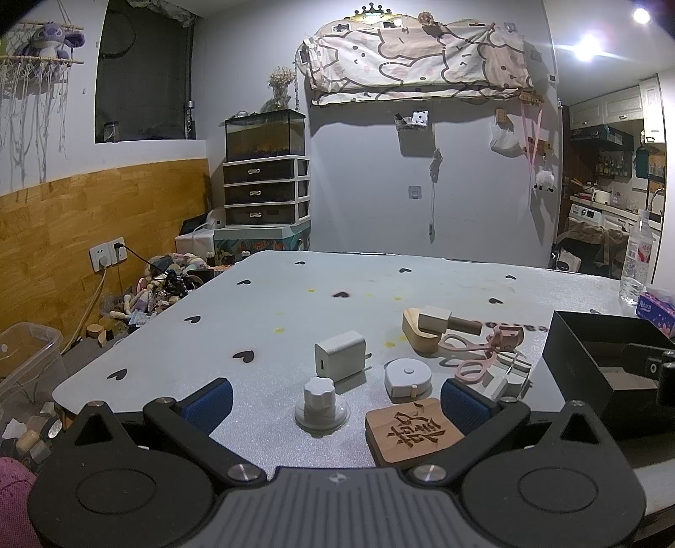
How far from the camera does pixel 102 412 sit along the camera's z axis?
2.84 inches

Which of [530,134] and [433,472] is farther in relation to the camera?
[530,134]

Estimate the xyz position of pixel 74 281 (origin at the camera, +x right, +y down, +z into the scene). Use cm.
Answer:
(-88.4, -8.9, 78.5)

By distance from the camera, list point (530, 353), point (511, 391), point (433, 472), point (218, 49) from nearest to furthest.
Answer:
point (433, 472)
point (511, 391)
point (530, 353)
point (218, 49)

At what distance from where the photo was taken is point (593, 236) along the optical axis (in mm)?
1014

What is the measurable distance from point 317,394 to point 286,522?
0.239 m

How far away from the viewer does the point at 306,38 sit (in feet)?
3.447

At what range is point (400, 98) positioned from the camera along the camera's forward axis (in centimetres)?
107.0

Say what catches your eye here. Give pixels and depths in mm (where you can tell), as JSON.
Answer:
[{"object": "clear bin", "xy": [25, 358]}, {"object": "dowel", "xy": [465, 325], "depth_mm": 386}, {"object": "white tape measure", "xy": [407, 377], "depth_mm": 331}, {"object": "white charger", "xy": [341, 354], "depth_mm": 342}, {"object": "carved wooden tile", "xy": [416, 429], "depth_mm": 257}]

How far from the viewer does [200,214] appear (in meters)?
1.425

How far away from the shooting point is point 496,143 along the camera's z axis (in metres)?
1.076

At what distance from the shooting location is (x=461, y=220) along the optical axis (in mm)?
1262

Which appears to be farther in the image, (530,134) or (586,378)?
(530,134)

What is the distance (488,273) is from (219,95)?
1.503 m

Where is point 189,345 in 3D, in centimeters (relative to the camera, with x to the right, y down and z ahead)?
(-21.4, 5.5, 42.3)

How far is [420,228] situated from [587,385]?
3.851 feet

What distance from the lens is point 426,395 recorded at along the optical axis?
32.3 cm

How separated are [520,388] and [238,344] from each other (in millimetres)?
369
